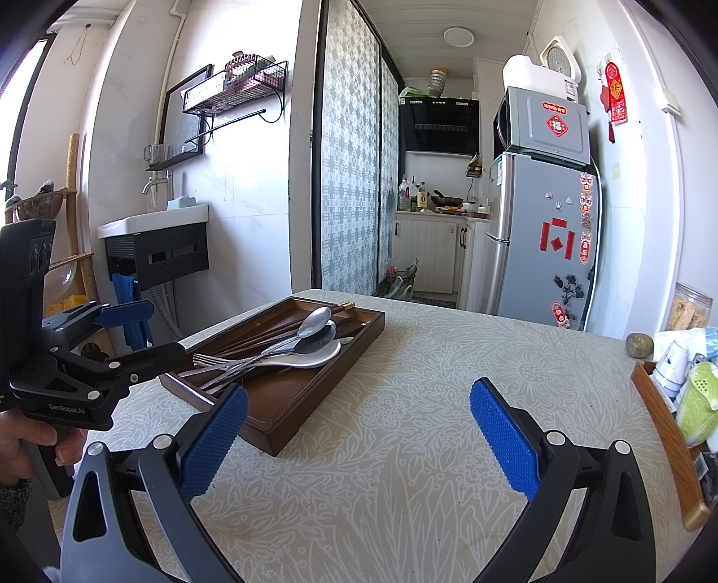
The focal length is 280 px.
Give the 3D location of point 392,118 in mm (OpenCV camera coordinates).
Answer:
(285, -1524, 1904)

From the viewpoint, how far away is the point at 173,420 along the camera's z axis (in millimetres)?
207

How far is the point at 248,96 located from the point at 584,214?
1.165 metres

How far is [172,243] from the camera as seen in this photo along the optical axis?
789 mm

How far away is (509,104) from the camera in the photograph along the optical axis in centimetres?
64.6

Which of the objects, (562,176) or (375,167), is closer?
(562,176)

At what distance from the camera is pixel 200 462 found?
63 millimetres

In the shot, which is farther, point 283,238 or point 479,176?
point 479,176

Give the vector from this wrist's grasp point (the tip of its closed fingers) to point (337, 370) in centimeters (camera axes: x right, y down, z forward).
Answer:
(-2.3, 3.5, 15.4)

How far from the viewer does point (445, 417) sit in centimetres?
23.7

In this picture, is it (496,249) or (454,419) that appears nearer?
(454,419)

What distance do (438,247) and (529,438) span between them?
220.3 cm

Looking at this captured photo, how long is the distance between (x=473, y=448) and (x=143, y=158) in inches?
56.60

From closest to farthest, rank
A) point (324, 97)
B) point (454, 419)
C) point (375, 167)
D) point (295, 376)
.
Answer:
point (454, 419)
point (295, 376)
point (324, 97)
point (375, 167)

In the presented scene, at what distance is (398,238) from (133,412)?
217.4 centimetres

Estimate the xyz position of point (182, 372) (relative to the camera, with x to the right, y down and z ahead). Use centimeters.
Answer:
(-19.1, 7.7, 25.0)

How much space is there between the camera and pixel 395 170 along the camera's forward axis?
2228 millimetres

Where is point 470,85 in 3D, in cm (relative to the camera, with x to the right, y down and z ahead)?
(106.0, -204.7, 182.9)

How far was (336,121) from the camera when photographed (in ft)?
3.426

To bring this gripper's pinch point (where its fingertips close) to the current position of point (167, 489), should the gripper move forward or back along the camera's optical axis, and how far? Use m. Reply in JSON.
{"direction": "back", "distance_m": 0.087}

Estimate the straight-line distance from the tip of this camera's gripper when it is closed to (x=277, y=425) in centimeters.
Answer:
10.6

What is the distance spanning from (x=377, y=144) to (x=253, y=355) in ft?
5.700

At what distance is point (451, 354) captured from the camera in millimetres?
352

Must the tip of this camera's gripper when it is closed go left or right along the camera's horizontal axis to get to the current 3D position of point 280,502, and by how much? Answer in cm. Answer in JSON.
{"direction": "left", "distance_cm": 5.5}

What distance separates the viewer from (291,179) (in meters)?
0.763

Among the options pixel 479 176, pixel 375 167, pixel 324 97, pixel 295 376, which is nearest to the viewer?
pixel 295 376

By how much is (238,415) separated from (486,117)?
247.7 centimetres
